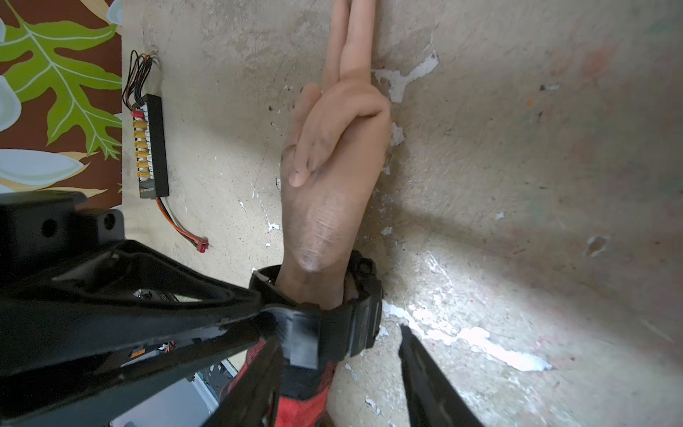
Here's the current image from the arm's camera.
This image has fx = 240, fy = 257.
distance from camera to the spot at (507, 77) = 5 in
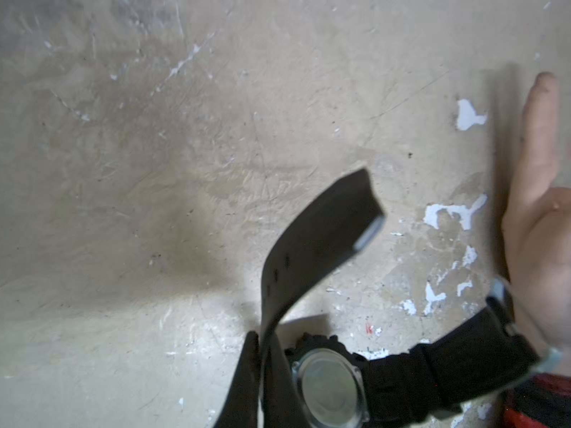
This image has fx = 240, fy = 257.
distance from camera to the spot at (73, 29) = 4 in
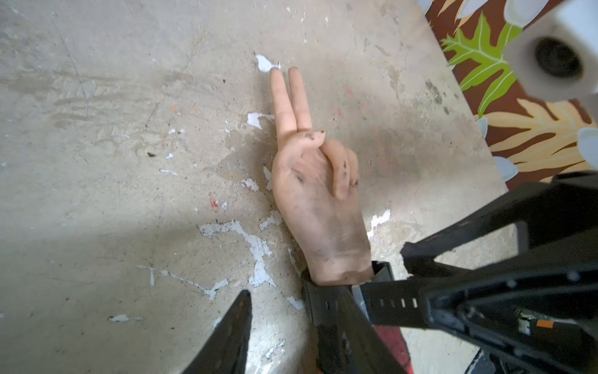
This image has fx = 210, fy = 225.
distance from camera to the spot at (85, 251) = 5 in
